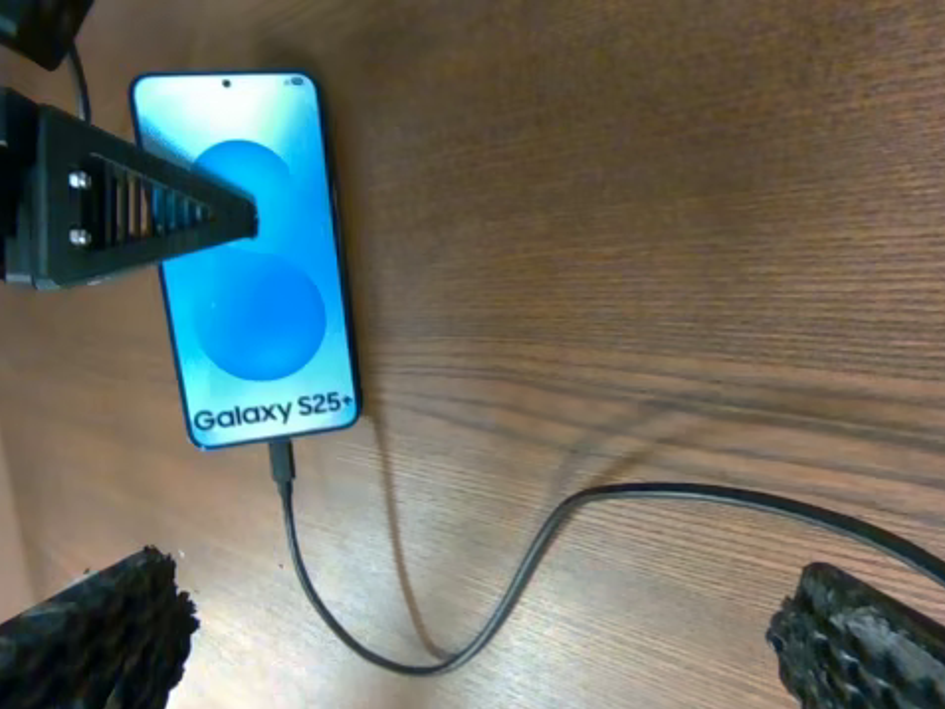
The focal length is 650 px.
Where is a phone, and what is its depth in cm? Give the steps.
Location: (228, 121)
Endpoints: (221, 75), (279, 437)
Apparent span = sqrt((279 - 221)^2 + (437 - 75)^2) = 367 px
Actual span ≈ 15.9 cm
Distance from the camera = focal length * actual span / apparent span = 650 * 15.9 / 367 = 28.2 cm
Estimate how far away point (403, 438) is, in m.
0.292
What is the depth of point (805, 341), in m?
0.177
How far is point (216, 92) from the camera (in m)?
0.271
